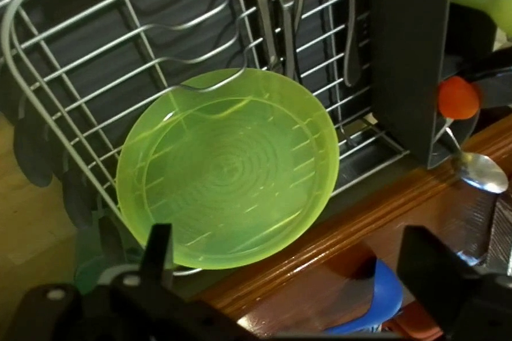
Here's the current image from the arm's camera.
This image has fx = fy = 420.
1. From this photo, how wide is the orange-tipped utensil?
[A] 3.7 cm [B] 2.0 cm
[A]
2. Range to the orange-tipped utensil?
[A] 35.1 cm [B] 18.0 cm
[A]
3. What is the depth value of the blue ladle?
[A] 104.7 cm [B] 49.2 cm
[B]
